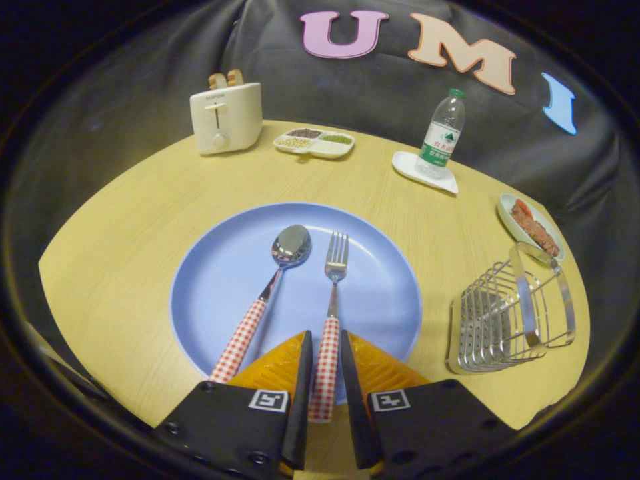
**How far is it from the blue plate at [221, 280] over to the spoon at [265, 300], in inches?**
2.2

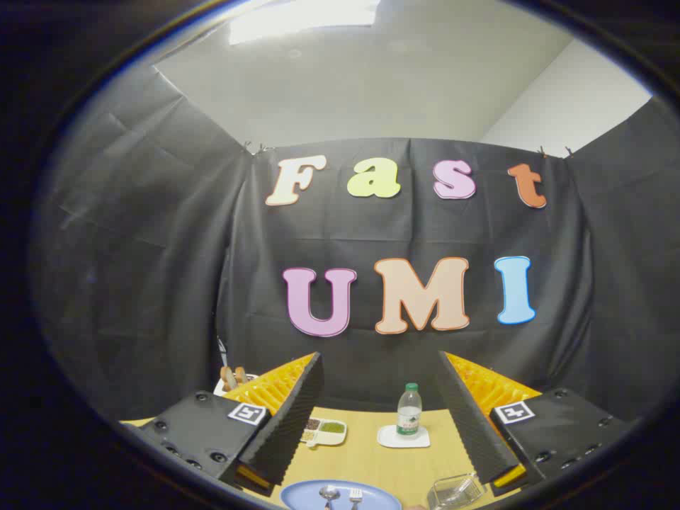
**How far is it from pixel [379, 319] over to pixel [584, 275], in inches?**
34.6

